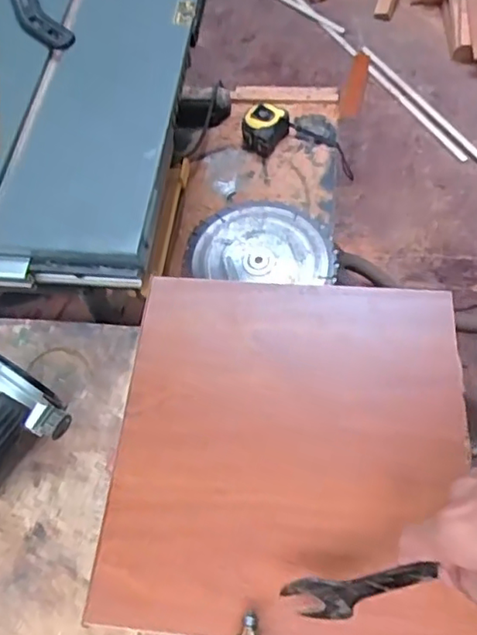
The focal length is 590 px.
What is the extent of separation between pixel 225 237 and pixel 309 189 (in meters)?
0.17

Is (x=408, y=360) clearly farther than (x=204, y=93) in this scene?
No

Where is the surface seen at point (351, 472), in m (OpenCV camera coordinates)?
(0.088, 0.121, 0.473)

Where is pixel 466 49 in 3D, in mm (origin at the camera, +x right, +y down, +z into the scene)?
(685, -805, 1750)

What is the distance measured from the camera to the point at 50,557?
471 mm

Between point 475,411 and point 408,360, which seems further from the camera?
point 475,411

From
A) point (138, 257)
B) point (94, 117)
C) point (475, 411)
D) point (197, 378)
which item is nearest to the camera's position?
point (197, 378)

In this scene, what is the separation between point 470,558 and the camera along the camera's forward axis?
29.9 cm

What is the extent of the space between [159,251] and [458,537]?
66.5 cm

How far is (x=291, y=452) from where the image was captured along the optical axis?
1.580 ft

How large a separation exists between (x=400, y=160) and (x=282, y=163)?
824 millimetres

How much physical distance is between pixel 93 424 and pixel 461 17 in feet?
6.21

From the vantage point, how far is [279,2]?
203.4 centimetres

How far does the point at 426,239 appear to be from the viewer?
1547mm

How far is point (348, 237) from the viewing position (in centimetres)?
158.9

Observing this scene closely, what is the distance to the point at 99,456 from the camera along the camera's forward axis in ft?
1.66

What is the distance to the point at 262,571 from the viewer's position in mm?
440

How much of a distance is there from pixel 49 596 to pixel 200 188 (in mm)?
686

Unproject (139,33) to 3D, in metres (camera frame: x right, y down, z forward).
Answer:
(-0.126, -0.362, 0.734)

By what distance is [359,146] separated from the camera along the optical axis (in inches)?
70.09

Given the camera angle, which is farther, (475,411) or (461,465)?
(475,411)

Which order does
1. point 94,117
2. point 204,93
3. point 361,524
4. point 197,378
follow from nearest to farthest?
1. point 361,524
2. point 197,378
3. point 94,117
4. point 204,93

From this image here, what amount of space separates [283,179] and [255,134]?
9.3 centimetres
